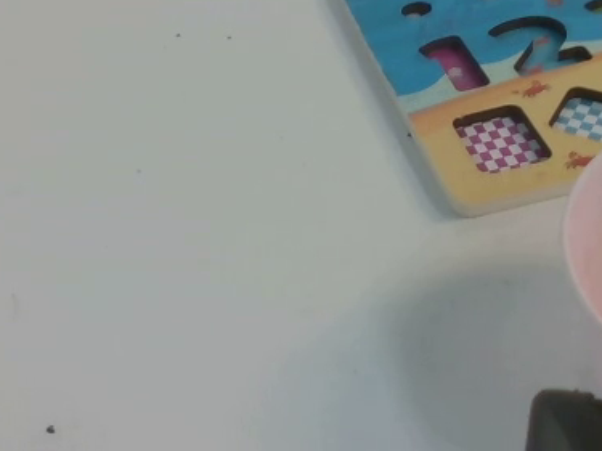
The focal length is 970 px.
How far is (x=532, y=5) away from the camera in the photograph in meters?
0.403

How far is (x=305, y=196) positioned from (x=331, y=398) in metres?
0.089

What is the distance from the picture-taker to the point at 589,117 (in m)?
0.347

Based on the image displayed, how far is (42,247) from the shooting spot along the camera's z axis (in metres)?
0.340

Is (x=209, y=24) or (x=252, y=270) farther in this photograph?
(x=209, y=24)

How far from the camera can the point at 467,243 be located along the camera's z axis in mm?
314

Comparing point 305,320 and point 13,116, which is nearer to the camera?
point 305,320

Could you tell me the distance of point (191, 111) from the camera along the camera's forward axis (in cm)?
39.0

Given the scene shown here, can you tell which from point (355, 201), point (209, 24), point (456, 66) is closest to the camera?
point (355, 201)

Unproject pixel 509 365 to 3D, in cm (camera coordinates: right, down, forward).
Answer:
(5.8, 3.9, 27.6)

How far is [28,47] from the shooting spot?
450mm

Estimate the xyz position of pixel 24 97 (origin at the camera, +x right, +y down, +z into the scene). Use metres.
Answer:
(-0.119, -0.055, 0.417)

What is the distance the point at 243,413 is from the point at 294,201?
91mm

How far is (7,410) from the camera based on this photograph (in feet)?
0.939

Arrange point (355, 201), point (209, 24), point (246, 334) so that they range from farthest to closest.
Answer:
point (209, 24) → point (355, 201) → point (246, 334)

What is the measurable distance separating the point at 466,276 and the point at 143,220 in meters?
0.115

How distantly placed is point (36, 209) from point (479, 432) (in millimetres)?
184

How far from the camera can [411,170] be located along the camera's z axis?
13.56 inches

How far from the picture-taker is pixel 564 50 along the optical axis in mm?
377

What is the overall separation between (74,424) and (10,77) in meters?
0.205

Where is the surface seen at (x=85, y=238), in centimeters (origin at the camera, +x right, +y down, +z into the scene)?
(-7.6, 0.4, 34.0)

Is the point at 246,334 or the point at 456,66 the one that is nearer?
the point at 246,334

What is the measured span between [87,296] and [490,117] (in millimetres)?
155
